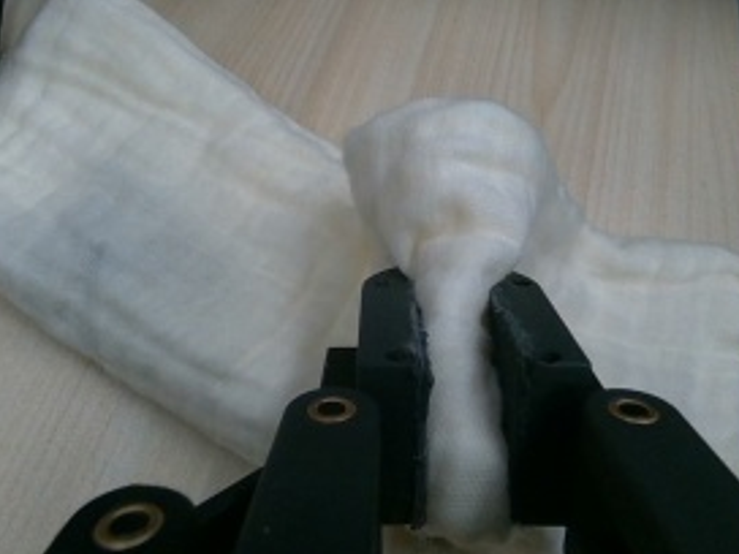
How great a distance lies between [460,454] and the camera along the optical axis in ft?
0.275

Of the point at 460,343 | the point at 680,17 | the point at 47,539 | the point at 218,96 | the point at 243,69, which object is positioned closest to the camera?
the point at 460,343

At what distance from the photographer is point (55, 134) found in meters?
0.152

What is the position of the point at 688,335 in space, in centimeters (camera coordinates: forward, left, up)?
(10.5, -5.8, -1.1)

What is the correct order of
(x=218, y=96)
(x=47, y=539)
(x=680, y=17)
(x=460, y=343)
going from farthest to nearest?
(x=680, y=17), (x=218, y=96), (x=47, y=539), (x=460, y=343)

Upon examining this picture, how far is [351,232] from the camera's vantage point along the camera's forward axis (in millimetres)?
117

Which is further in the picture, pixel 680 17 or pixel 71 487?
pixel 680 17

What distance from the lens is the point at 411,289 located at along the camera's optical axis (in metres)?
0.098

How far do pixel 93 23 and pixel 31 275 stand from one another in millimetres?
73

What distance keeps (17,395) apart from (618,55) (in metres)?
0.197

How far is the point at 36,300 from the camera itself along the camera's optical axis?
13.1 cm

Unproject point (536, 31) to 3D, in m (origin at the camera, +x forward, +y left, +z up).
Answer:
(0.194, -0.056, 0.082)

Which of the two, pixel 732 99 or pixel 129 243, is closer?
pixel 129 243

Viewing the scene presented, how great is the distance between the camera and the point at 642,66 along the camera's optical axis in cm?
19.2

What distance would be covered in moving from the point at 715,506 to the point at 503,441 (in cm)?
3.4

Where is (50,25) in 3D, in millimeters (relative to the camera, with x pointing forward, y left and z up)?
(160, 85, 67)

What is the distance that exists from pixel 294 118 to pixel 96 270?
0.232 feet

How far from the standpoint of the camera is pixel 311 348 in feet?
0.329

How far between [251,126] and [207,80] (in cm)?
3.0

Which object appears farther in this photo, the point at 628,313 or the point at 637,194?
the point at 637,194

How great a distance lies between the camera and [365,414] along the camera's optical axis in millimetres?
69

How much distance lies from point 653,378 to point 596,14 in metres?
0.152

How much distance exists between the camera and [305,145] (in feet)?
0.433
